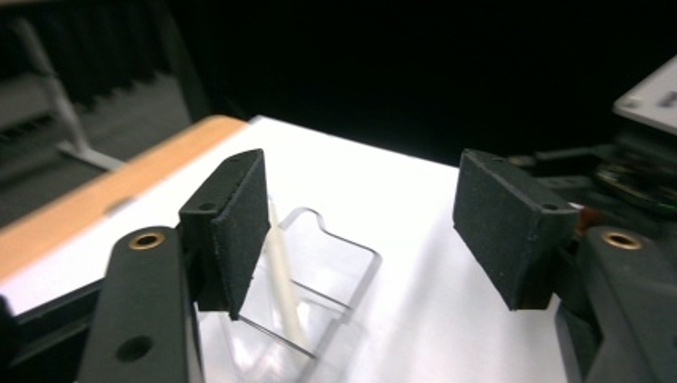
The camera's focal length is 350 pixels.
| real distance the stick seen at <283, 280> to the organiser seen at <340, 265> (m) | 0.054 |
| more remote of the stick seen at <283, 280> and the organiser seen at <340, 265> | organiser |
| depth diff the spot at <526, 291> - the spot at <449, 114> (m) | -0.650 |
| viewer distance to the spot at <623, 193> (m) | 0.215 |
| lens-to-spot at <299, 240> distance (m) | 0.243 |
